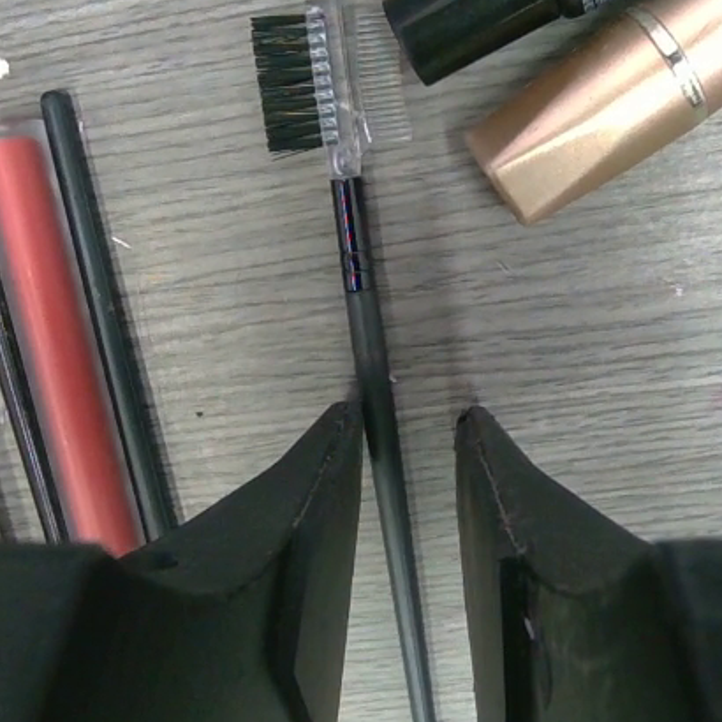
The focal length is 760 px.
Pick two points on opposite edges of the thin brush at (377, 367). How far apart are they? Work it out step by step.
Real span ≈ 13.7 cm
Opposite edges: (315, 0), (429, 667)
Apparent span = √((429 − 315)² + (667 − 0)²) = 677 px
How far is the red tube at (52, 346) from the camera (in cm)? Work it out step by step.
Real span ≈ 1.3 cm
Opposite edges: (23, 354), (91, 338)
Apparent span = √((91 − 23)² + (354 − 338)²) = 70 px
Distance from the camera = focal length × real span / apparent span = 760 × 1.3 / 70 = 14.1 cm
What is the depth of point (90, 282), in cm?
14.2
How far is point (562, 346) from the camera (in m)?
0.145
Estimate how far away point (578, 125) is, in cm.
11.4
